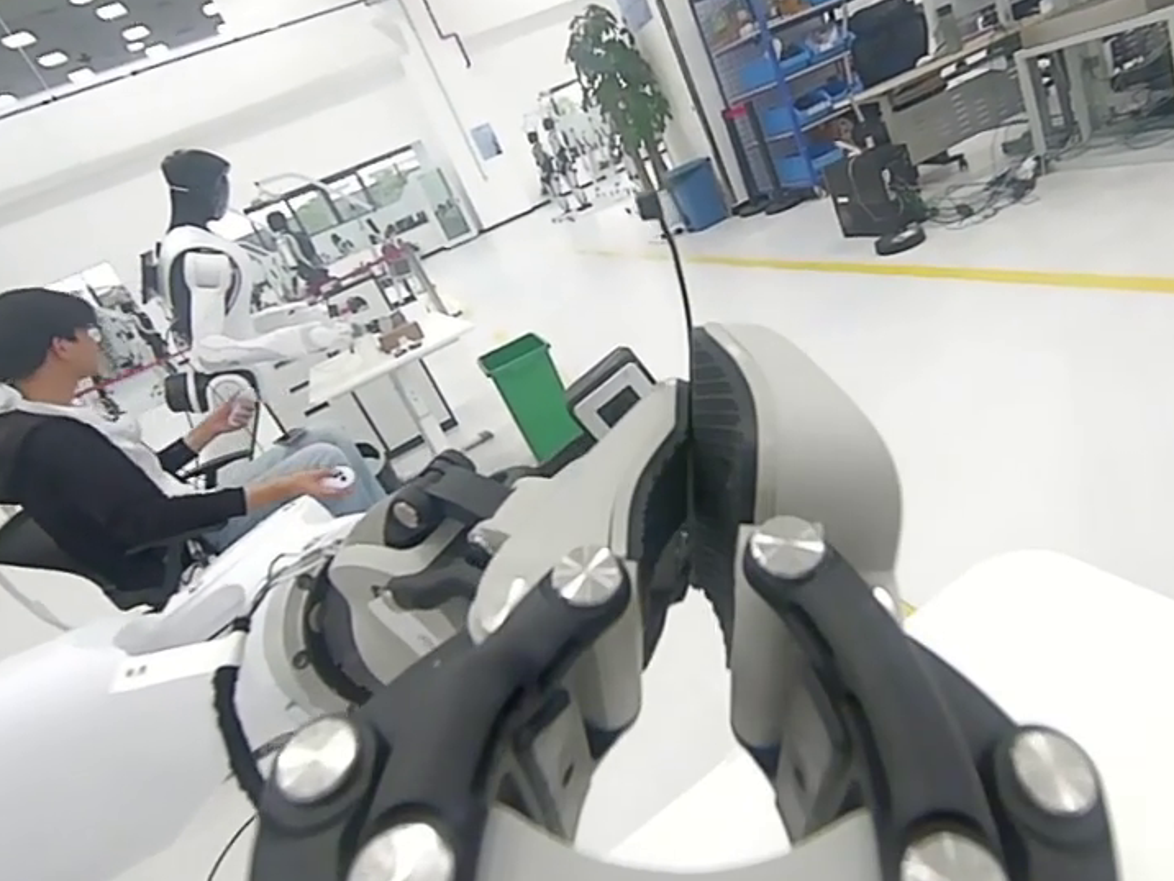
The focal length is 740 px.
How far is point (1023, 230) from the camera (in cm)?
314.8
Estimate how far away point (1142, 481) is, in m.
1.544
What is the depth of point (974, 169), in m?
4.149
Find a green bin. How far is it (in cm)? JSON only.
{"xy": [523, 371], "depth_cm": 266.0}
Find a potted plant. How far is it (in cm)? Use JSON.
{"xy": [617, 82], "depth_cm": 540.8}
